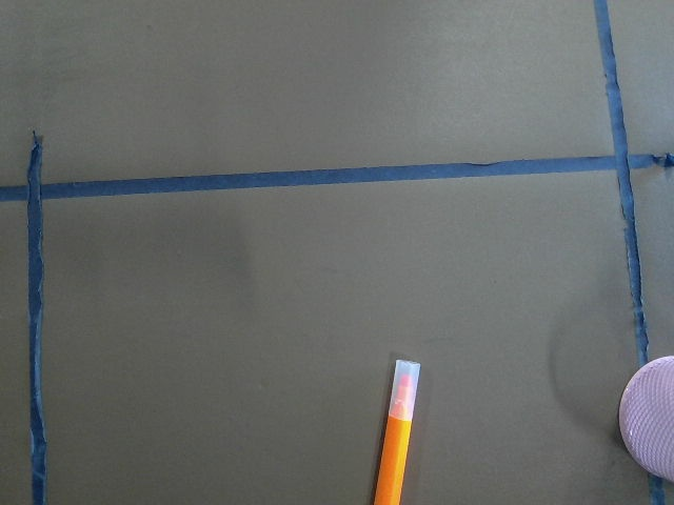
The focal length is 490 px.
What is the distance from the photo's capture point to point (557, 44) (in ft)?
1.153

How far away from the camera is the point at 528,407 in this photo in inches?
12.91

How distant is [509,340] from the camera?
331 millimetres

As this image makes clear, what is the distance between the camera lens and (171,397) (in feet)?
1.037

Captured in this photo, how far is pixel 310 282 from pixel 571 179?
0.644 ft

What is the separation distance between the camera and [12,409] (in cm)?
31.0

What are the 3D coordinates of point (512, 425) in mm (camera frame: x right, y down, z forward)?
(117, 114, 326)

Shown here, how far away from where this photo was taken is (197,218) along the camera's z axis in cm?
32.7

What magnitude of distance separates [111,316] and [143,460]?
9.4 centimetres

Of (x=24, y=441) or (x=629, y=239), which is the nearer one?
(x=24, y=441)

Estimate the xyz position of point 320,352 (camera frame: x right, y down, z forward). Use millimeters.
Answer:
(-11, 65, 324)

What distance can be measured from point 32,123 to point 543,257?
1.175ft

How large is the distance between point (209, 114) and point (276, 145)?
0.166ft

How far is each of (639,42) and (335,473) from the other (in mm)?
373

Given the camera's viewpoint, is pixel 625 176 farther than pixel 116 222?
Yes

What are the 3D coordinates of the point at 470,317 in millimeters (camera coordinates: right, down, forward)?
(90, 42, 331)

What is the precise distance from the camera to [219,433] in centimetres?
31.6

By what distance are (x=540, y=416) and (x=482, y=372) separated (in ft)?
0.159

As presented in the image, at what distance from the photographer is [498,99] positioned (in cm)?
34.6

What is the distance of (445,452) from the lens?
1.059ft

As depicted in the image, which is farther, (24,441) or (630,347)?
(630,347)
